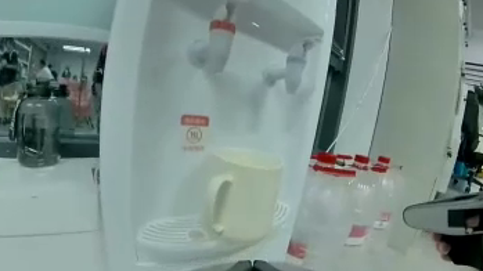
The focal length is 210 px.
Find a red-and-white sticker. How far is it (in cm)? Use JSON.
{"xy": [195, 134], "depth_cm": 24.2}
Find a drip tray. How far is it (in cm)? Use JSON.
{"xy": [166, 237], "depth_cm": 20.6}
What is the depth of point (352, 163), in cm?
85.3
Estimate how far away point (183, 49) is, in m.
0.205
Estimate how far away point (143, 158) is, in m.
0.204
